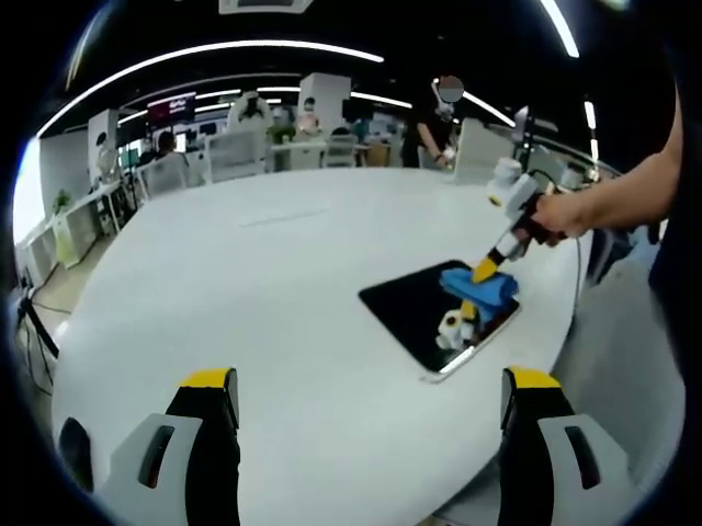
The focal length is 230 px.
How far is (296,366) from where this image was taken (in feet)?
0.73

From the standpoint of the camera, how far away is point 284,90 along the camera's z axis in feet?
12.30

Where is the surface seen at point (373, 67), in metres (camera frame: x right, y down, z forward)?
(0.206, -4.236, 3.578)

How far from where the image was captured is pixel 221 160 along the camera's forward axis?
1492 mm

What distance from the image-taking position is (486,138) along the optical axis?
110.8 cm

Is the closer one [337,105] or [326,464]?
[326,464]

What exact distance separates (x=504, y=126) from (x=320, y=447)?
20.608ft

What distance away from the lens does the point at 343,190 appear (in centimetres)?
80.7

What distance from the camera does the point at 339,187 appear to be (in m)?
0.83

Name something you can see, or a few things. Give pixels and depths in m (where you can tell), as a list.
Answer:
- broad white round table [252, 285]: 0.323 m
- white pillar [325, 98]: 3.703 m
- dark wall screen [172, 107]
- dark ceiling [439, 22]

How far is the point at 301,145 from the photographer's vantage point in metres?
2.73

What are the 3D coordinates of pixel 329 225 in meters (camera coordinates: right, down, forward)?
(-0.078, -0.096, 0.526)

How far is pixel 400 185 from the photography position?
0.96 metres

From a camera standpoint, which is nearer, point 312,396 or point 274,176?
point 312,396

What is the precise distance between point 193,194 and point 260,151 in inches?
44.58

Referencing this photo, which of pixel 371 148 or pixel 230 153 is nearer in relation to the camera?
pixel 230 153

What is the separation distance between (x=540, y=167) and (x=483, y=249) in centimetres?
592.5

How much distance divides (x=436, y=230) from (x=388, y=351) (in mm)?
393
